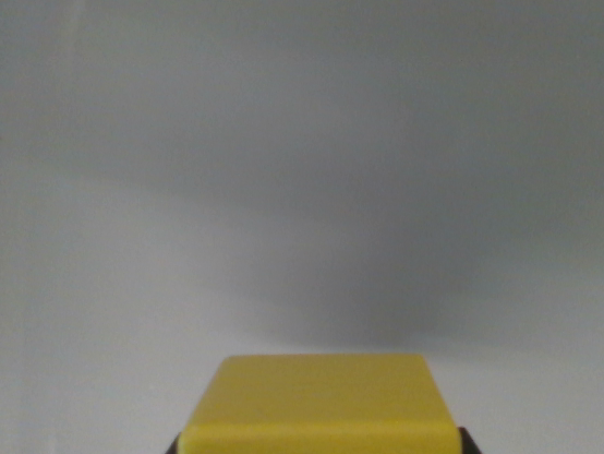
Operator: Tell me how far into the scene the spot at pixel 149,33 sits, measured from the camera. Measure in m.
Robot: It's about 0.198 m away.
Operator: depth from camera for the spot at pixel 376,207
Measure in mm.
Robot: Approximately 198 mm.
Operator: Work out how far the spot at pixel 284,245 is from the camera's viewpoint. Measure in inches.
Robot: Looks like 7.9 in.
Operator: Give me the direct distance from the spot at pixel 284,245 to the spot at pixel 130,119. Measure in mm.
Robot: The distance is about 59 mm.
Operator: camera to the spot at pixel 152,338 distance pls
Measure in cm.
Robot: It's about 20.3 cm away.
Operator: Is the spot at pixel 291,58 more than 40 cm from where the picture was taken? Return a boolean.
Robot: false
